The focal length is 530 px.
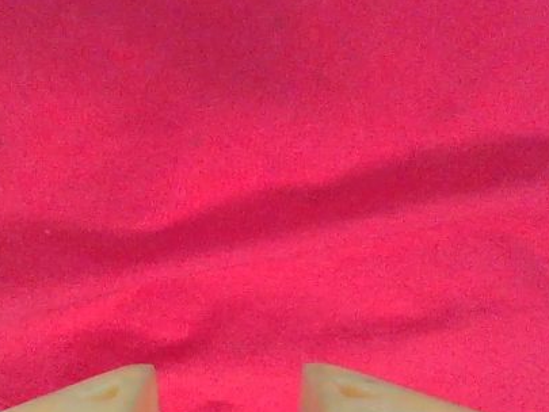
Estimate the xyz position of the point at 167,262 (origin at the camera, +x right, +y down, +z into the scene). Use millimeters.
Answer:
(-34, 18, 166)

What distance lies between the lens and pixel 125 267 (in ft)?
0.54

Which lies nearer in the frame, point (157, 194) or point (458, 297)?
point (157, 194)

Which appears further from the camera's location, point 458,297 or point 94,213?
point 458,297

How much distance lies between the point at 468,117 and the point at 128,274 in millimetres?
117

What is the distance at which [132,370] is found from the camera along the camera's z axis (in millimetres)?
85

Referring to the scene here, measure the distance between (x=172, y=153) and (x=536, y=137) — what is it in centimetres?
11.4

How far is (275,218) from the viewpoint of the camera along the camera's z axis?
0.548ft

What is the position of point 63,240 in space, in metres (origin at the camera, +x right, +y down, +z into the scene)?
(-0.066, 0.011, 0.160)

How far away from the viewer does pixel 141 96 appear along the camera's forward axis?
0.505ft

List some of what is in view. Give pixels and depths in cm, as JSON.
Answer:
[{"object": "red cloth", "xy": [232, 68], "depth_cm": 15.6}]

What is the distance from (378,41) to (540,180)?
6.9cm

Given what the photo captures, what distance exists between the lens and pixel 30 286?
16.1cm

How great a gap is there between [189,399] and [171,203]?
2.61 inches

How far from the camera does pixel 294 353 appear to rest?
17.8 cm

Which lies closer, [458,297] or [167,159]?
[167,159]

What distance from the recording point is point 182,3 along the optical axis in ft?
0.49

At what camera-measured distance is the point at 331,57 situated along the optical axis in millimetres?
160
